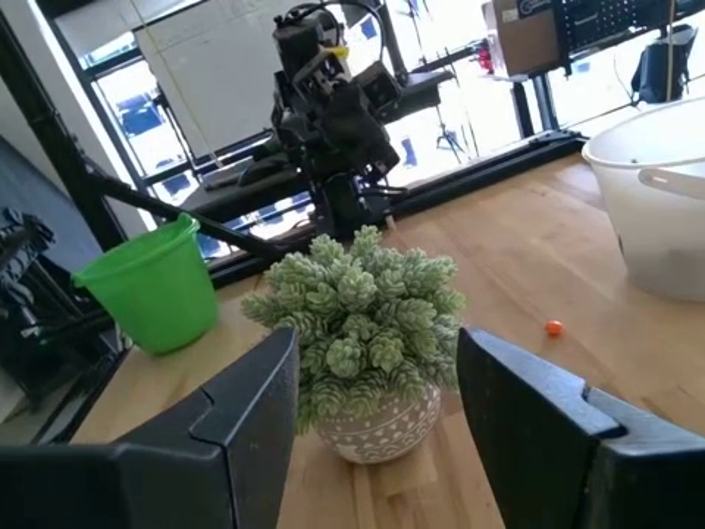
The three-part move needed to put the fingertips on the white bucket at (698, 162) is 210 millimeters to the right, 12 millimeters up and 198 millimeters forward.
